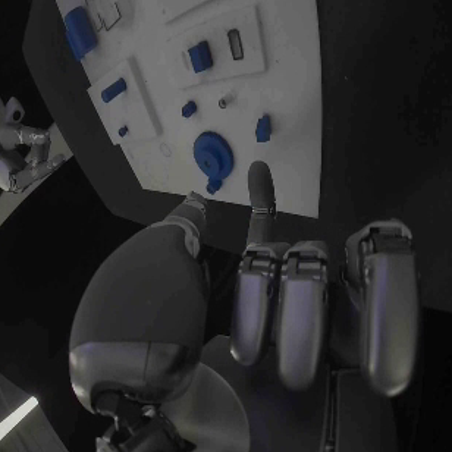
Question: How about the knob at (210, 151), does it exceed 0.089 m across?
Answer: Nope

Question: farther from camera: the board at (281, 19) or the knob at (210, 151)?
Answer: Looks like the knob.

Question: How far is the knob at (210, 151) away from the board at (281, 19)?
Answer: It comes to 6.0 in.

